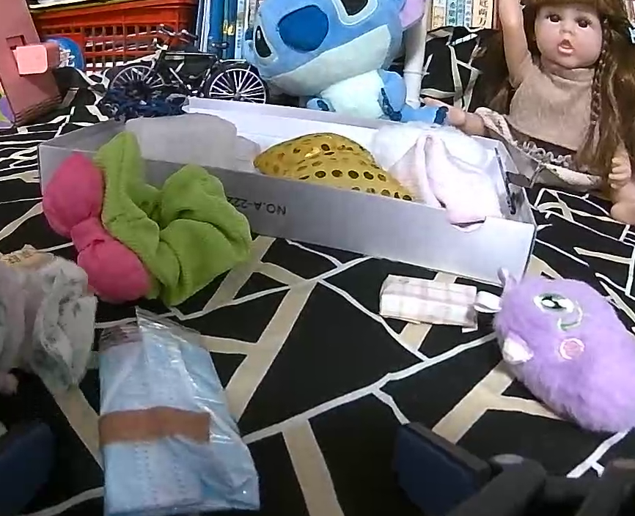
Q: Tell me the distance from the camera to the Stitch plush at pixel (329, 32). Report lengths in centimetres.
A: Approx. 46.0 cm
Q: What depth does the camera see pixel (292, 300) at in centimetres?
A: Approx. 24.2 cm
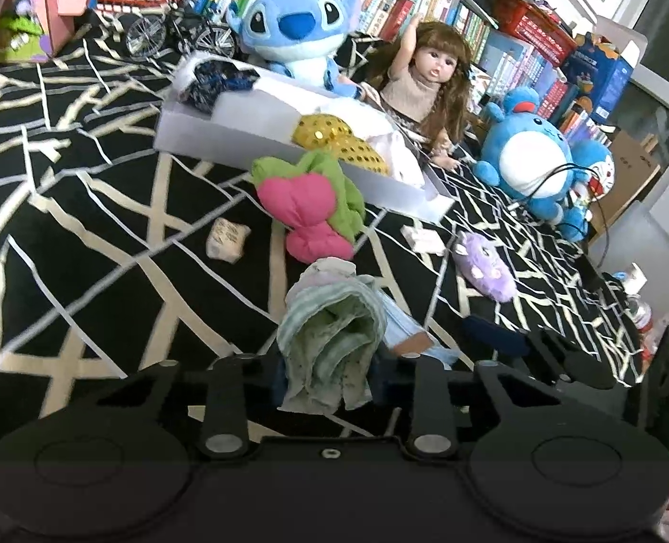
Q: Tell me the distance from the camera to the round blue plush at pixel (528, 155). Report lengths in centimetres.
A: Approx. 58.2 cm
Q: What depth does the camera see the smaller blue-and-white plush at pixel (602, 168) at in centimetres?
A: Approx. 63.6 cm
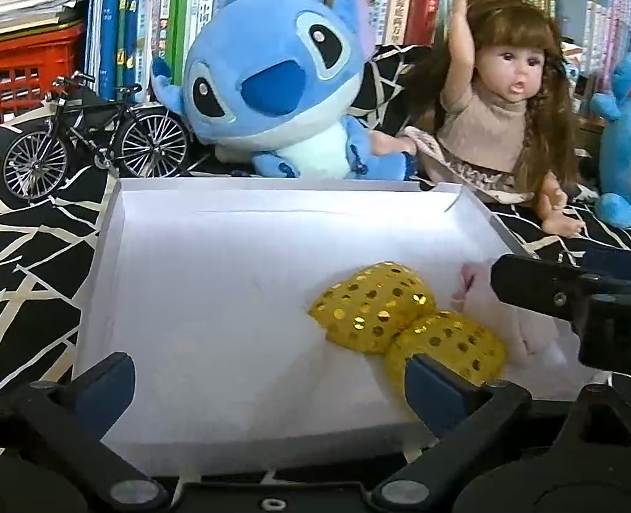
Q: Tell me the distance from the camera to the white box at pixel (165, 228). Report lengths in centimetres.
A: Approx. 33.5 cm
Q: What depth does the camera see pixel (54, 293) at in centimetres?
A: Approx. 26.5 cm
